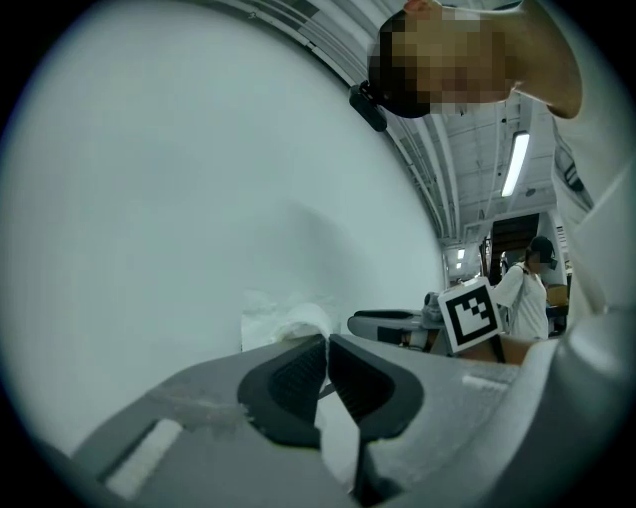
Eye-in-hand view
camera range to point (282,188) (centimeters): 31.5
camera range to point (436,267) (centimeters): 214.7
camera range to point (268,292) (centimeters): 25.9
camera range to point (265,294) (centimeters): 25.4
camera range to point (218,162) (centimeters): 22.4
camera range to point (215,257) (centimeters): 20.8
